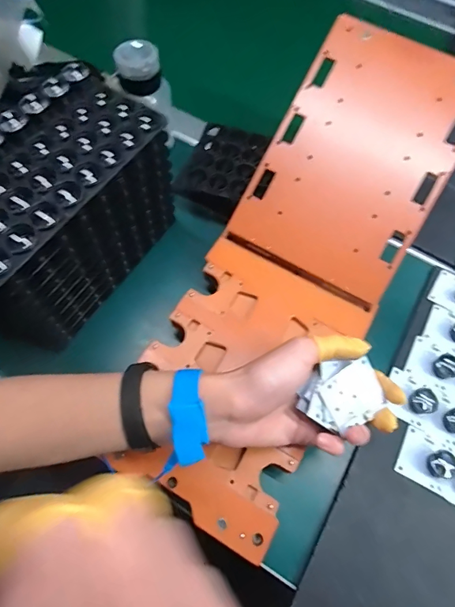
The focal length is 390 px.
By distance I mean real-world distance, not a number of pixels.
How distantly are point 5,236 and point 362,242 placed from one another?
0.973 feet

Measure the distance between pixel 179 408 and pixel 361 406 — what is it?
0.137 metres

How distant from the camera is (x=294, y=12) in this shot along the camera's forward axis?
0.771m

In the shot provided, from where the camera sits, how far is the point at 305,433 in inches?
12.00

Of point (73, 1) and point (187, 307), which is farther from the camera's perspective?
point (73, 1)

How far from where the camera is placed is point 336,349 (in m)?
0.288

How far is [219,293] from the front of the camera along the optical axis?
0.377 m

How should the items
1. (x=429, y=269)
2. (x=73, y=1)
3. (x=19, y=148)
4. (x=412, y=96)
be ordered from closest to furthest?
1. (x=19, y=148)
2. (x=412, y=96)
3. (x=429, y=269)
4. (x=73, y=1)

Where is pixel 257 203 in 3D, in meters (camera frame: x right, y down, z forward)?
(0.029, -0.097, 0.381)

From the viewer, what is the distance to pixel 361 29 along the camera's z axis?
0.369 m

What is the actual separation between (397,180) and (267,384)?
23.4 cm

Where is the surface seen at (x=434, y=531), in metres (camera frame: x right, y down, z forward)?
(0.174, 0.191, 0.330)

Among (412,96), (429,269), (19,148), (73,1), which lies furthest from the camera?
(73,1)

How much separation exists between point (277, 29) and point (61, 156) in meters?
0.701

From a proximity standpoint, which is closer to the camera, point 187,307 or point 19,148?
point 19,148

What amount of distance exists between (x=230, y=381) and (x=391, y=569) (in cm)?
21.4

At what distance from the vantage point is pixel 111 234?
350mm

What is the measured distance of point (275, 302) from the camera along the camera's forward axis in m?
0.376

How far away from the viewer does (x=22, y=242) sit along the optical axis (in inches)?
10.62

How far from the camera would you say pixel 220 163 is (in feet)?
1.406

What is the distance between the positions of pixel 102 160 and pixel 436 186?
0.292m

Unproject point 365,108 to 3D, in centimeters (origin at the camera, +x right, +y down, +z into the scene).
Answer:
(13.1, -18.4, 36.8)

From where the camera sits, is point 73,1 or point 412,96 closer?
point 412,96
